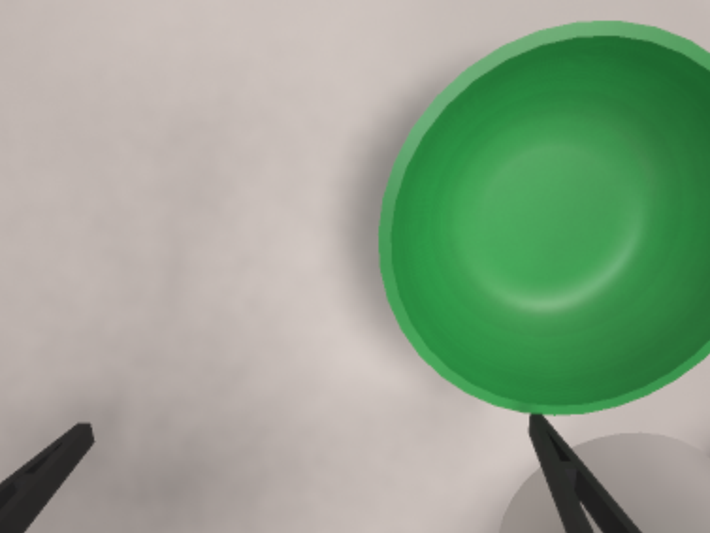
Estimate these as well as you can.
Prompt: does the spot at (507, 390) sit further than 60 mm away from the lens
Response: Yes

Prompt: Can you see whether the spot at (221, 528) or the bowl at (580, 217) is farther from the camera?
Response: the spot at (221, 528)

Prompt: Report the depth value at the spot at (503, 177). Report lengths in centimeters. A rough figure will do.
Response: About 13 cm.

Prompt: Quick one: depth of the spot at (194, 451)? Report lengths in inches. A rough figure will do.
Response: Depth: 7 in.

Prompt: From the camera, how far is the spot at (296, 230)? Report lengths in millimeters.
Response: Somewhere near 147 mm.

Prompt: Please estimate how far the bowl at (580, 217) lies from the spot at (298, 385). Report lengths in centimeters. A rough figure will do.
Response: Best guess: 10 cm.

